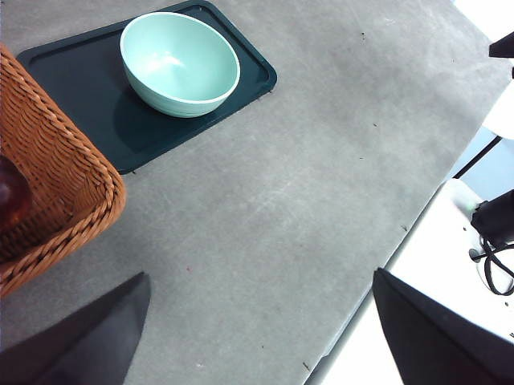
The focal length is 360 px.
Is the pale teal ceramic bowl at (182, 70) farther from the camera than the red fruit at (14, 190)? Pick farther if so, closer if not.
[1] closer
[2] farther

[2]

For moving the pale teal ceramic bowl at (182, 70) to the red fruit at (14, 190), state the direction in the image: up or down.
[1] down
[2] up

[1]

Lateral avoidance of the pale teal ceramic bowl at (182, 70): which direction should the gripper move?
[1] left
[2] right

[2]

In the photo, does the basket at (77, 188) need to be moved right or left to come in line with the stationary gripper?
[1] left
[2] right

[2]

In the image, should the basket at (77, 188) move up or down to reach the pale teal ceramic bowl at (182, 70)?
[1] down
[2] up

[2]

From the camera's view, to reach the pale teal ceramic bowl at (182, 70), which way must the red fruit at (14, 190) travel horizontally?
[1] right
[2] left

[1]

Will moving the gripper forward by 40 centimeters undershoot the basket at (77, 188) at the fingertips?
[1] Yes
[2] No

[2]

